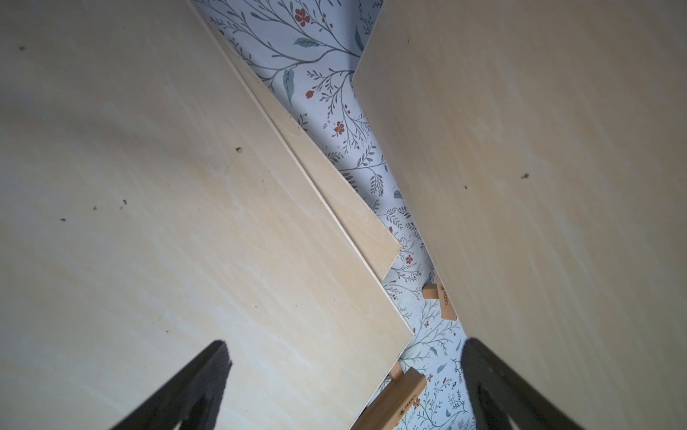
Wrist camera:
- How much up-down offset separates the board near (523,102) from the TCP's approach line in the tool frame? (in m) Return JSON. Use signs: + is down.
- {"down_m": -0.080}
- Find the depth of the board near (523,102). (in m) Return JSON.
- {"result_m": 0.135}
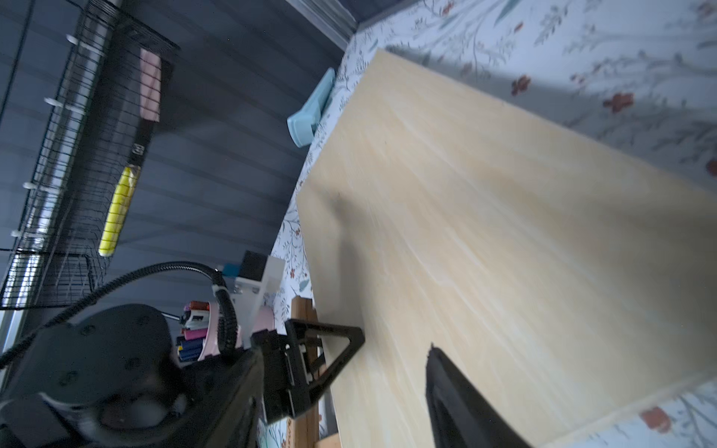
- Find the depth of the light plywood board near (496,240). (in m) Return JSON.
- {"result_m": 0.174}
